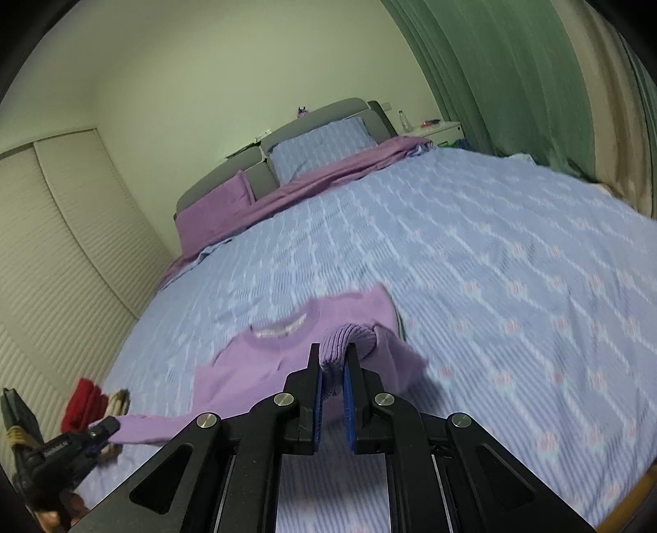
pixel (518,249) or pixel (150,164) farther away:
pixel (150,164)
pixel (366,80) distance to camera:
1.59 m
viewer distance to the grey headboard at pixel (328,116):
1.55 m
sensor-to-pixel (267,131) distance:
1.78 m
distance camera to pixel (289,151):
1.56 m
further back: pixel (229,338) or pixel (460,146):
pixel (460,146)
